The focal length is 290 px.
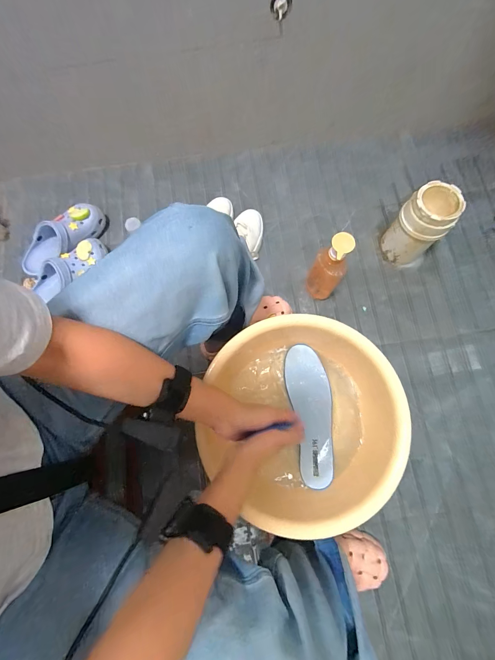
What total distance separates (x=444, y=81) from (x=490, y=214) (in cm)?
37.4

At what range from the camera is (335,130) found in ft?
2.76

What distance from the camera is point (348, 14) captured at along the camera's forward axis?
62.8 cm

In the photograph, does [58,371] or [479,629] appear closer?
[58,371]

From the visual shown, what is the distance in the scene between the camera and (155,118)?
745 millimetres

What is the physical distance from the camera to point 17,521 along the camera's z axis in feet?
0.91

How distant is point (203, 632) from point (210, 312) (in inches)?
12.56

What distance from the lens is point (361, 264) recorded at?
777mm

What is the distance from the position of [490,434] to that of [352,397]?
43.2cm

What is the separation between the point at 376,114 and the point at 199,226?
82.9cm

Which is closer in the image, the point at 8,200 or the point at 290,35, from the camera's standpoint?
the point at 290,35

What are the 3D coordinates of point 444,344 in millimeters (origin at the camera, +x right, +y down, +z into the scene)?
(492, 37, 716)

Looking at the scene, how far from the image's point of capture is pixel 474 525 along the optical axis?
2.053 ft

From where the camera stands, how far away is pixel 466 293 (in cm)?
74.4

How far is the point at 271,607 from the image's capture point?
0.959 ft

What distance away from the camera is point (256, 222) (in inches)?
30.08

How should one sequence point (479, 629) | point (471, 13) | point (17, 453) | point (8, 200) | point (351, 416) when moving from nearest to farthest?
point (17, 453) < point (351, 416) < point (479, 629) < point (471, 13) < point (8, 200)

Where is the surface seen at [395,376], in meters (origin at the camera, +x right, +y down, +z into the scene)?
(0.234, 0.073, 0.452)

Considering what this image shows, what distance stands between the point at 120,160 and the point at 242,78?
39.9 cm

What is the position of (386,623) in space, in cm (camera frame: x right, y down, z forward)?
(27.9, 58.9, 57.6)

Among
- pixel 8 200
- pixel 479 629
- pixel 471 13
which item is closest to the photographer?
pixel 479 629

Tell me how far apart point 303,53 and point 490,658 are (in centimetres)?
133.4

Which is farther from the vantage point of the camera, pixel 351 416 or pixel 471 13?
pixel 471 13
